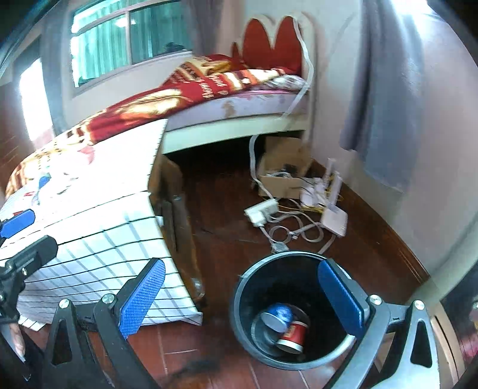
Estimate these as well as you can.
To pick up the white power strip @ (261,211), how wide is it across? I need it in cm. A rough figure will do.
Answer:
roughly 8cm
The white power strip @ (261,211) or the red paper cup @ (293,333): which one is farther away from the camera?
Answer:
The white power strip sits farther back.
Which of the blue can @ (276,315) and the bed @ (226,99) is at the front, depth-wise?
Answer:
The blue can is nearer the lens.
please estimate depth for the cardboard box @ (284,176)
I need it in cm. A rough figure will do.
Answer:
Looks like 88cm.
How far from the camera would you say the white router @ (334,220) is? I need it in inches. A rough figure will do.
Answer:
Roughly 27in from the viewpoint.
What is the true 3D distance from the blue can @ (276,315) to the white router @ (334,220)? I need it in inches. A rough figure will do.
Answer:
Looks like 19in.
